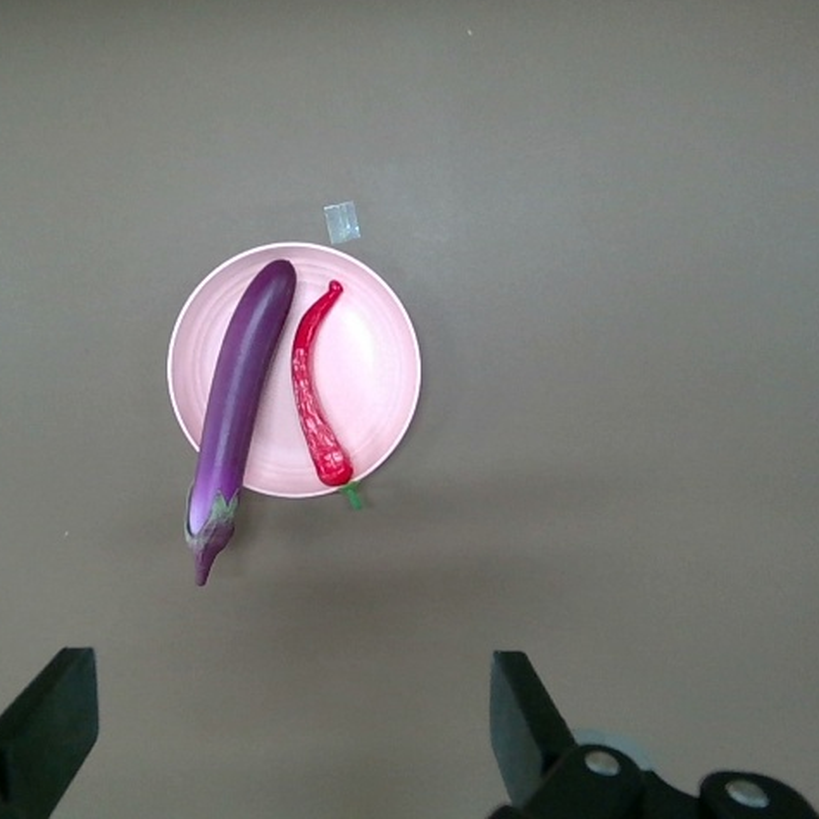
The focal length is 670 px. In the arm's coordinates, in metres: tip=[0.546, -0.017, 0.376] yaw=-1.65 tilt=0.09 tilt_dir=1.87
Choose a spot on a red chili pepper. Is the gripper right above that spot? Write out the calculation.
Red chili pepper: at (330, 457)
Spot straight below the gripper: (363, 434)
Gap right in the picture ~ -0.025 m
Gap up in the picture ~ -0.014 m
Picture right, in the arm's axes = (cos(yaw), sin(yaw)) = (cos(-1.65), sin(-1.65)) = (-0.079, -0.997)
Picture up, in the arm's axes = (-sin(yaw), cos(yaw)) = (0.997, -0.079)
Move = gap right * picture right + gap up * picture up = -0.025 * (-0.079, -0.997) + (-0.014) * (0.997, -0.079) = (-0.012, 0.026) m
Goal = tip + move = (0.546, -0.017) + (-0.012, 0.026) = (0.534, 0.009) m
Length of the move = sqrt((-0.012)**2 + 0.026**2) = 0.029 m
Lined up (within 0.02 m)? 0.029 >= 0.02, so no
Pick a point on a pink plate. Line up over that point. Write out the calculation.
Pink plate: at (364, 349)
Spot straight below the gripper: (363, 434)
Gap right in the picture ~ 0.001 m
Gap up in the picture ~ 0.067 m
Picture right, in the arm's axes = (cos(yaw), sin(yaw)) = (cos(-1.65), sin(-1.65)) = (-0.079, -0.997)
Picture up, in the arm's axes = (-sin(yaw), cos(yaw)) = (0.997, -0.079)
Move = gap right * picture right + gap up * picture up = 0.001 * (-0.079, -0.997) + 0.067 * (0.997, -0.079) = (0.067, -0.006) m
Goal = tip + move = (0.546, -0.017) + (0.067, -0.006) = (0.613, -0.023) m
Length of the move = sqrt(0.067**2 + (-0.006)**2) = 0.067 m
Lined up before the move (within 0.02 m)? 0.067 >= 0.02, so no
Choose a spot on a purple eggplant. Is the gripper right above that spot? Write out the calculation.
Purple eggplant: at (257, 319)
Spot straight below the gripper: (363, 434)
Gap right in the picture ~ -0.077 m
Gap up in the picture ~ 0.091 m
Picture right, in the arm's axes = (cos(yaw), sin(yaw)) = (cos(-1.65), sin(-1.65)) = (-0.079, -0.997)
Picture up, in the arm's axes = (-sin(yaw), cos(yaw)) = (0.997, -0.079)
Move = gap right * picture right + gap up * picture up = -0.077 * (-0.079, -0.997) + 0.091 * (0.997, -0.079) = (0.097, 0.070) m
Goal = tip + move = (0.546, -0.017) + (0.097, 0.070) = (0.643, 0.053) m
Length of the move = sqrt(0.097**2 + 0.070**2) = 0.120 m
Lined up (within 0.02 m)? 0.120 >= 0.02, so no
